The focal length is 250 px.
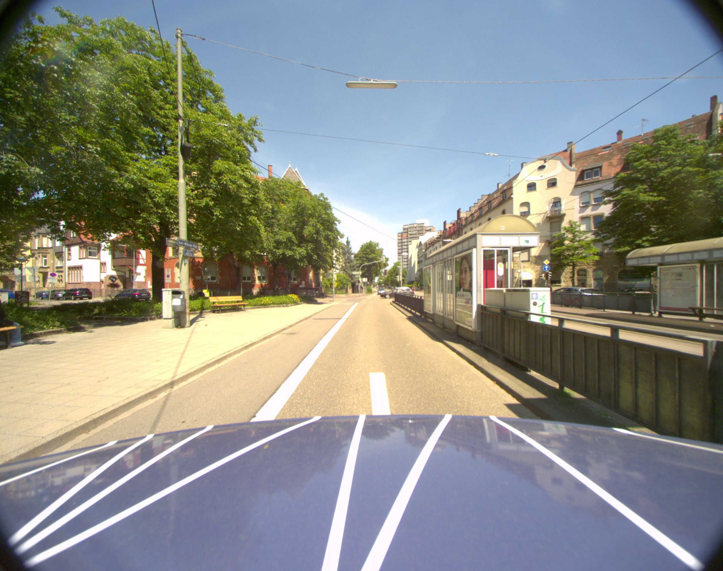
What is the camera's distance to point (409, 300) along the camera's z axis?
15.4 meters

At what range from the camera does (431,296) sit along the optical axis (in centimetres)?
952

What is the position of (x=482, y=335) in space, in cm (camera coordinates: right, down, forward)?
(255, 100, 542)

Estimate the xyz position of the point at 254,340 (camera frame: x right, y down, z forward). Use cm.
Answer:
(-332, 159, 776)

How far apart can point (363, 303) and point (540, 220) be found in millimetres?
30495

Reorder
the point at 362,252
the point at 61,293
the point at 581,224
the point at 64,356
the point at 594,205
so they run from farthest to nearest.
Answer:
the point at 362,252 → the point at 61,293 → the point at 594,205 → the point at 581,224 → the point at 64,356

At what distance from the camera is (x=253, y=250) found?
1560 centimetres

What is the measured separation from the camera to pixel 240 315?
44.4 ft

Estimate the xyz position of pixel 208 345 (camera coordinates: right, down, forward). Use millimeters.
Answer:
(-4265, 1563, 7018)

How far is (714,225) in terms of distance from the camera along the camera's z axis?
1476cm

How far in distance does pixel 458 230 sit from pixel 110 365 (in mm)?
66577

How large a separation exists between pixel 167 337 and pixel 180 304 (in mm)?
1144

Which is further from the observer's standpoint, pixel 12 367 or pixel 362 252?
pixel 362 252

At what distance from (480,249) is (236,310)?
529 inches

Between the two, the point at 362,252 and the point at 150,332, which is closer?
the point at 150,332

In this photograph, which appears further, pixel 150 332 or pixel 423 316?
pixel 423 316

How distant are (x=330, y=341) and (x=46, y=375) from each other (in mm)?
5579

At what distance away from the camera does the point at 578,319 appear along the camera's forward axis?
11918mm

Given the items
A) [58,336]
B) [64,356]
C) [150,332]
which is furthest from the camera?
[150,332]

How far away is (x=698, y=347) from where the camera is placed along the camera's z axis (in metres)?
6.64

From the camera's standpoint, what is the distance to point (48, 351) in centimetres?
583

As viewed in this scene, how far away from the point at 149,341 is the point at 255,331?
295 centimetres

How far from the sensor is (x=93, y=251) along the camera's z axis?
43.4 metres
